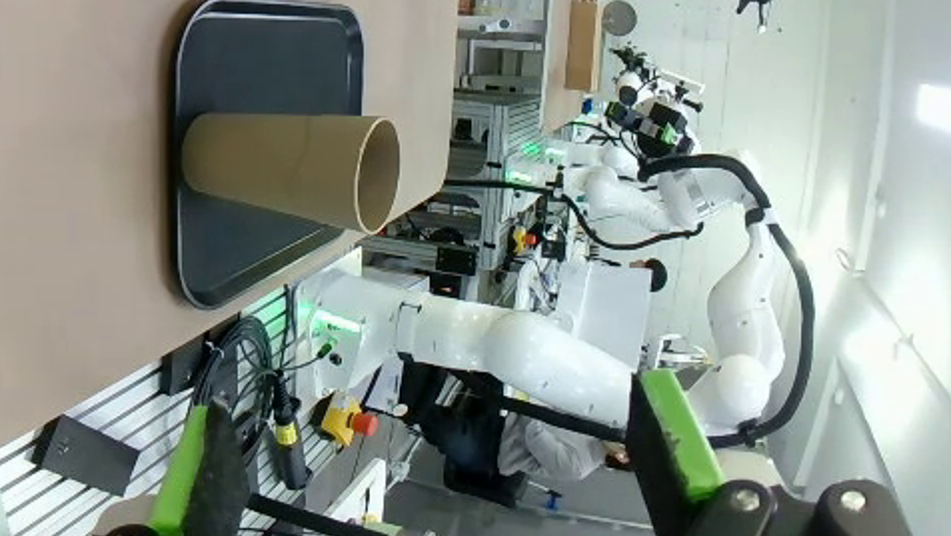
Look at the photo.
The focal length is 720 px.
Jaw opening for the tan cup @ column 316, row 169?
0.070 m
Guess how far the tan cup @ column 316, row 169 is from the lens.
0.501 m
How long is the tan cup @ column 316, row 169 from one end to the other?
0.170 m
